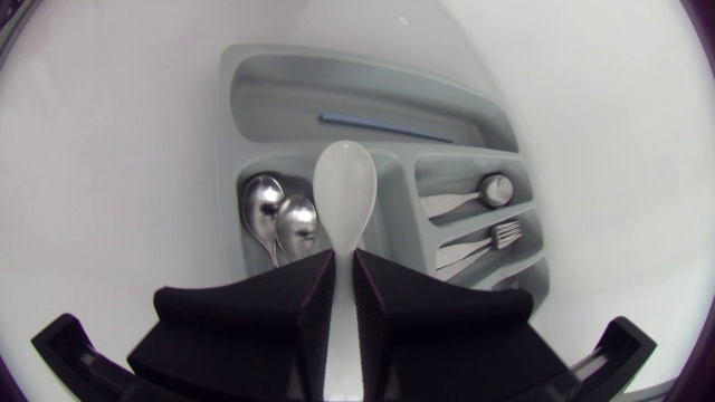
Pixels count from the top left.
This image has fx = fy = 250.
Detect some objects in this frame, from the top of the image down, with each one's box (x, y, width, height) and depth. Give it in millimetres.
gray cutlery tray: [216, 45, 333, 257]; 184 mm
blue chopstick: [318, 112, 136, 31]; 203 mm
silver metal spoon: [420, 174, 94, 44]; 280 mm
silver metal spoon: [241, 175, 43, 93]; 139 mm
silver metal spoon: [276, 194, 42, 67]; 148 mm
silver metal fork: [436, 221, 86, 49]; 272 mm

